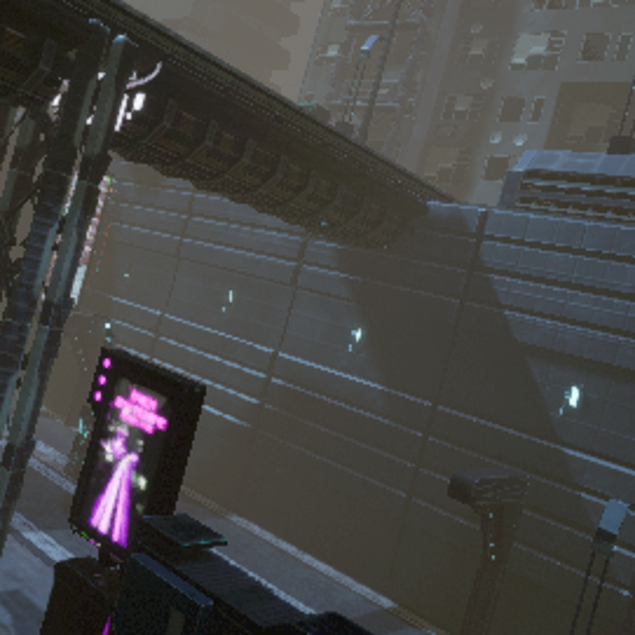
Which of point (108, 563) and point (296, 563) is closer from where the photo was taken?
point (108, 563)

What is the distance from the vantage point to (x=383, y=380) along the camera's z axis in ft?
81.2

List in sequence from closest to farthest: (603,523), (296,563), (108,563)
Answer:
1. (108,563)
2. (603,523)
3. (296,563)

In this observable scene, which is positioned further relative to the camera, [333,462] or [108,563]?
[333,462]

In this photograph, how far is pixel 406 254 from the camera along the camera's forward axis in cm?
2470

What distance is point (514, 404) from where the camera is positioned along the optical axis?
22.5 metres

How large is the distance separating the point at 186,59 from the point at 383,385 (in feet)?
43.3

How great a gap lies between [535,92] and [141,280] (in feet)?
69.6

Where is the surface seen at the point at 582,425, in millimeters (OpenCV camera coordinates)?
(6635, 2729, 21579)

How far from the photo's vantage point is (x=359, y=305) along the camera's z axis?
25.5 m

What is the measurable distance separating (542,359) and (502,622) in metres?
7.12

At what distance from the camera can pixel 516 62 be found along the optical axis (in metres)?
39.0

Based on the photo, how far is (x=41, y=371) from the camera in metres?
14.4

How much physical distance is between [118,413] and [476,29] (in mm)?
33904

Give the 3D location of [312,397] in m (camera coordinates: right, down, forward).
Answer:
(-0.34, 2.61, 25.76)

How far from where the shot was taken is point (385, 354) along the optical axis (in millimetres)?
24802

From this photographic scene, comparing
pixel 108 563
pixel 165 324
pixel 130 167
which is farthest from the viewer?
pixel 130 167

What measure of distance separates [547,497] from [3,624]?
1408 cm

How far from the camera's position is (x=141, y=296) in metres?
31.2

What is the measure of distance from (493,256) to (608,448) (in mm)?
5905

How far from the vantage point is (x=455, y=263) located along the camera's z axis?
78.1 feet

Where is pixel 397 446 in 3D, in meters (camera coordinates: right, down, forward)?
(2.19, 3.84, 23.96)

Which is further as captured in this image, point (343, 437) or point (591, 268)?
point (343, 437)
